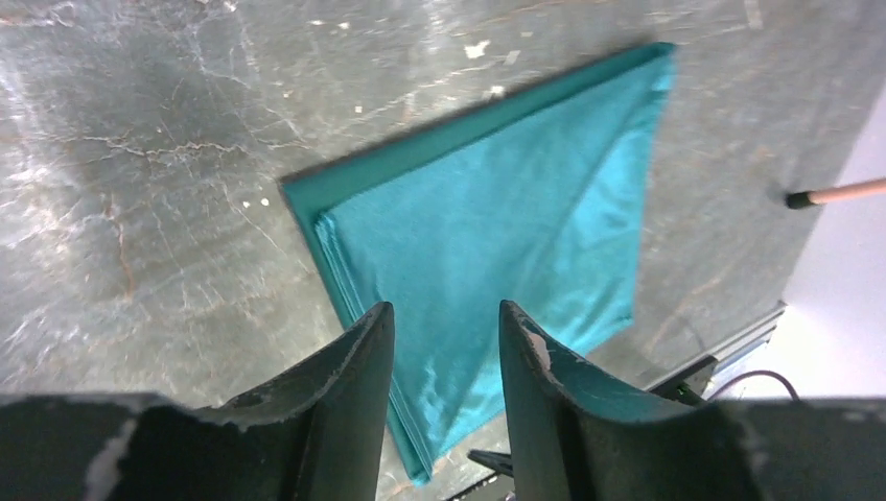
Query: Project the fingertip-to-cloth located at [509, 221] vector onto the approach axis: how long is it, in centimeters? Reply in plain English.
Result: 10.2cm from the fingertips.
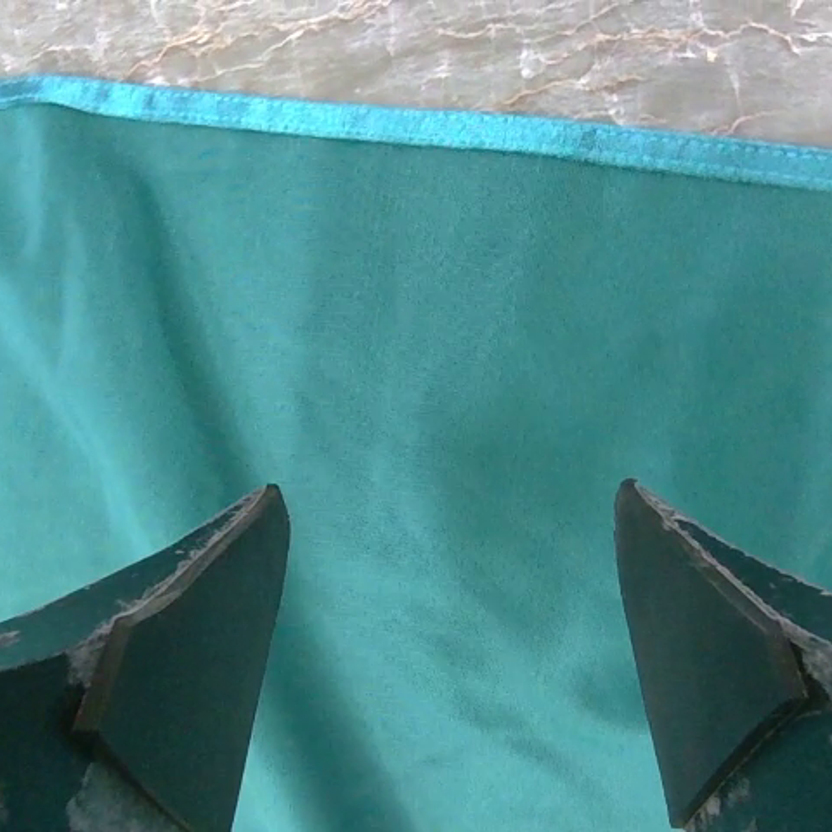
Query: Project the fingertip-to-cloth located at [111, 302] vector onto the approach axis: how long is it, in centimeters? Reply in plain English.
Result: 7.8cm from the fingertips.
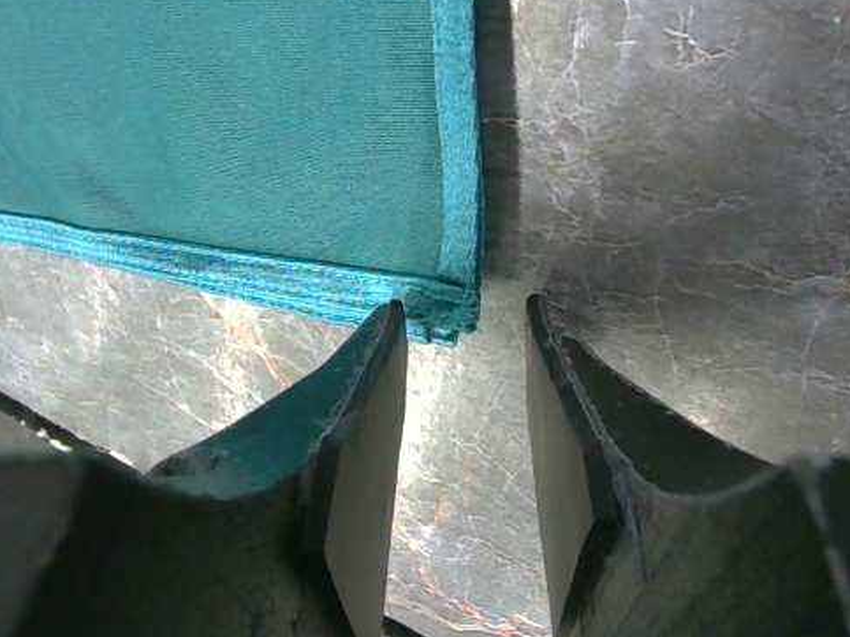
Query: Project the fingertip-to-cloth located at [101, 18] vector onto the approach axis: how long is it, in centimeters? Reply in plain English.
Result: 5.9cm from the fingertips.
